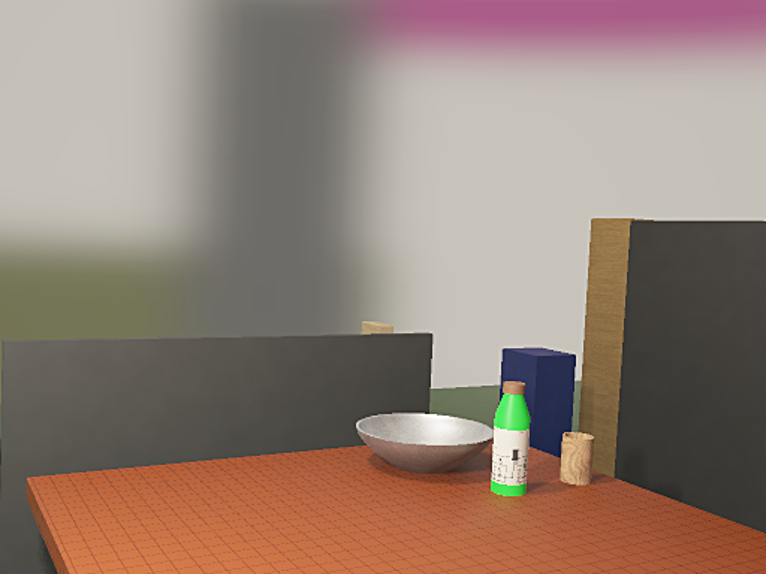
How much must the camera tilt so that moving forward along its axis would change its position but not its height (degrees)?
3
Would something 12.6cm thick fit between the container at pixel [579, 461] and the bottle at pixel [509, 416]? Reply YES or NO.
NO
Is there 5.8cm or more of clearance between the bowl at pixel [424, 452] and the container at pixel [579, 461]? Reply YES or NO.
YES
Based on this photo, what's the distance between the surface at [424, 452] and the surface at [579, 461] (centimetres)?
22.6
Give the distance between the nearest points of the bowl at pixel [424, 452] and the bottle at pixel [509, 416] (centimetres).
2.8
